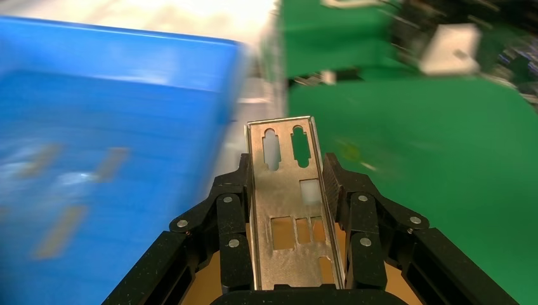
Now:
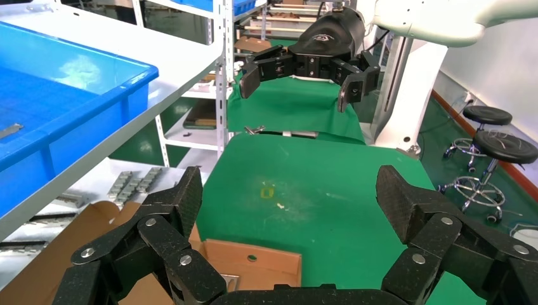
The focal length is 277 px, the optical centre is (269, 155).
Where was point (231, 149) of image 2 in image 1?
[294, 107]
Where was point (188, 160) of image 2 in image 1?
hidden
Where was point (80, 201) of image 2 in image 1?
hidden
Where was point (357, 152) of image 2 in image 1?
[433, 90]
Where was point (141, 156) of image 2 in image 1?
hidden
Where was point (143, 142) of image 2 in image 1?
hidden
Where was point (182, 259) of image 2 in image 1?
on the gripper
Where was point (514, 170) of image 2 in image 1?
out of view
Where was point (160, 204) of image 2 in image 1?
on the gripper
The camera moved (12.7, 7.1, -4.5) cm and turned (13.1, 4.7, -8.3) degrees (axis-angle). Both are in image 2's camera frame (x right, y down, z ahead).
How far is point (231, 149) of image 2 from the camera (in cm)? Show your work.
Match in image 1: (294, 107)
Lens distortion: small
Corrected for the turn = (294, 107) rotated by (-13.1, -4.7, 8.3) degrees = (273, 173)
Shift in x = 273 - 231 = 42 px
Pixels from centre = 273 - 269 = 4 px
Depth = (focal length · move right - pixels from centre · move ahead) / shift = (277 · 12.7 - 4 · (-4.5)) / 42 = (3517.9 - (-18)) / 42 = 3535.9 / 42 = 84.2 cm
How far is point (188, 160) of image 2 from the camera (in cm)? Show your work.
Match in image 1: hidden, so can't triangulate
Depth ≈ 220.6 cm
